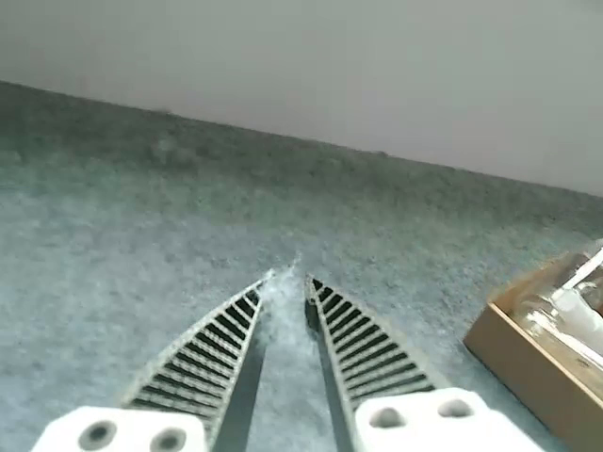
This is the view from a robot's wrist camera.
Q: The spot at <577, 103> is how far from the camera?
A: Approx. 19.2 inches.
Q: For this image, determine the depth of the spot at <37, 416>.
A: Approx. 7.8 inches.
Q: Depth check: which is nearer the camera, the spot at <546, 247> or the spot at <476, 265>?
A: The spot at <476, 265>.
Q: Estimate how far from the lens the spot at <284, 64> is.
A: Approx. 16.7 inches.
Q: How far is the spot at <295, 40> from me, looking through this camera?
A: Approx. 16.2 inches.
Q: Does the spot at <139, 199> lie beyond 20 inches of the camera?
A: No.
